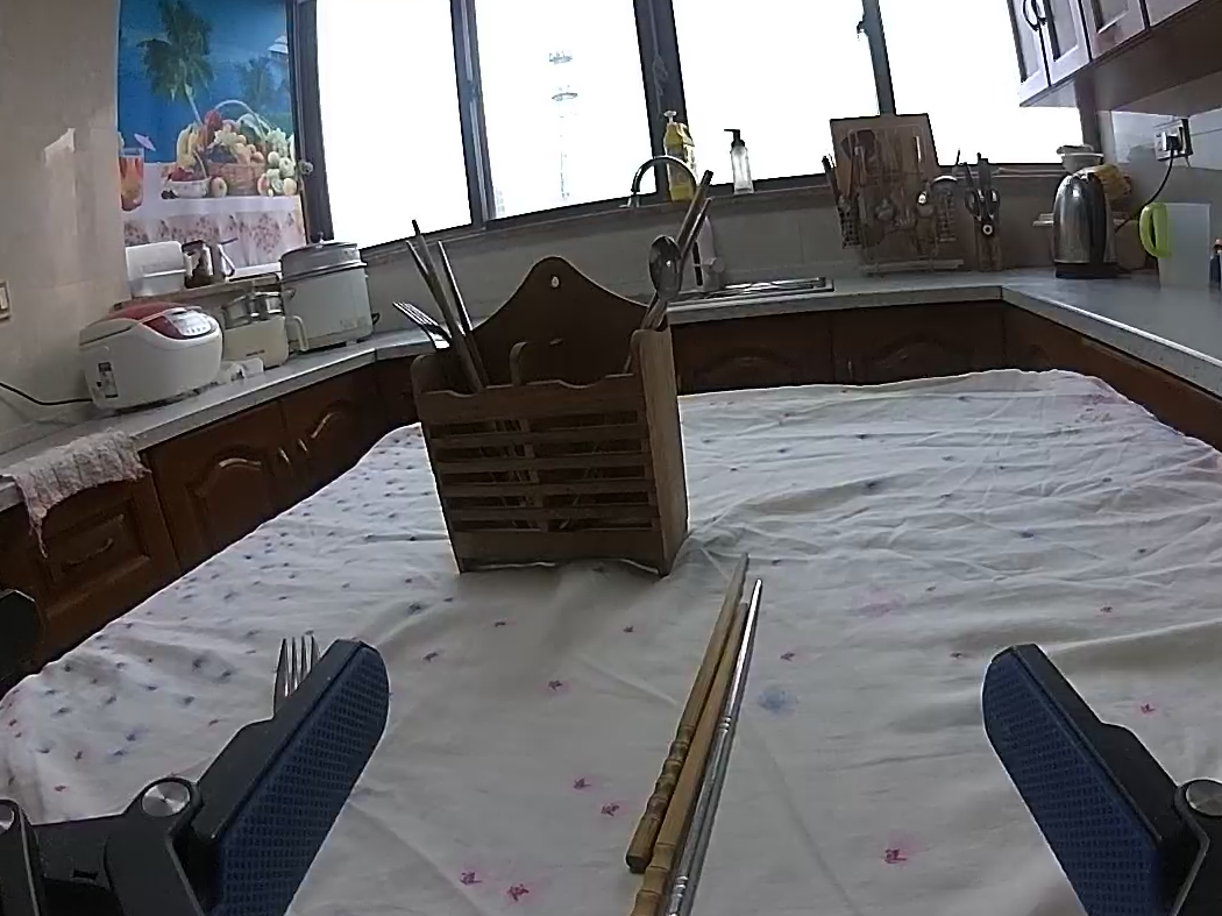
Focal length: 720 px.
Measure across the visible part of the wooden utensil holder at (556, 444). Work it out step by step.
Physical size ≈ 18.8 cm
Edges: (533, 267), (560, 563)
Size in pixels = √((560 − 533)² + (563 − 267)²) = 297 px
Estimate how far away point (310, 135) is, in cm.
220.1
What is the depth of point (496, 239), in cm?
214.5
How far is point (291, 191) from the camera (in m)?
2.174
